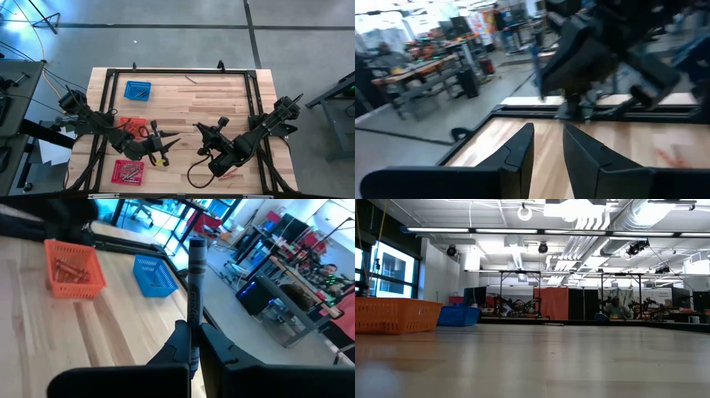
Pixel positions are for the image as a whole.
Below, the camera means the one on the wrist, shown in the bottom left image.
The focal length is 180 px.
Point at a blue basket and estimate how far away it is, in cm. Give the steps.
Position in the image: (154, 276)
Edge pixels: (140, 254), (164, 297)
Size in the image = √((164 - 140)² + (297 - 254)²) = 49 px
Real size ≈ 16.4 cm
Depth = focal length × real size / size in the image = 180 × 16.4 / 49 = 60.2 cm
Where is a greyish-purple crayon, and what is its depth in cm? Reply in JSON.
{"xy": [195, 282], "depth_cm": 9.0}
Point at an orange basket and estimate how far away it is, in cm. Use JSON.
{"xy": [75, 269], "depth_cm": 46.7}
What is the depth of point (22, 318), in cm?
33.4
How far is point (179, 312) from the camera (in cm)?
60.2
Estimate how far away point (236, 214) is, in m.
4.81
